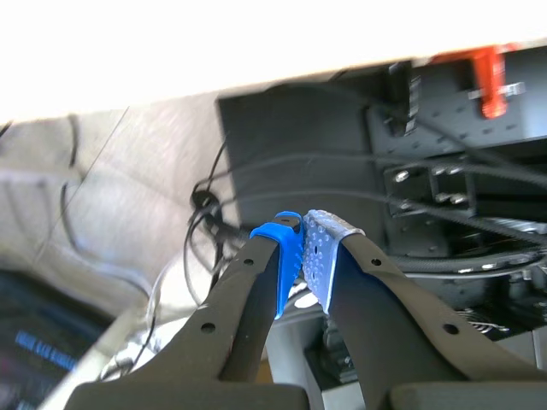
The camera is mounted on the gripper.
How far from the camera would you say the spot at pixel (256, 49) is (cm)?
approx. 12.8 cm
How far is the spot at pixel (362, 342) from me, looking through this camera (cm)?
approx. 9.1 cm
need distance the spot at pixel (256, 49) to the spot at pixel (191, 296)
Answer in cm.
approx. 77.8 cm
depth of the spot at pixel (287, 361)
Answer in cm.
approx. 38.1 cm
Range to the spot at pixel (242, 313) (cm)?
approx. 7.1 cm
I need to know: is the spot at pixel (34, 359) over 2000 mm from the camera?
no
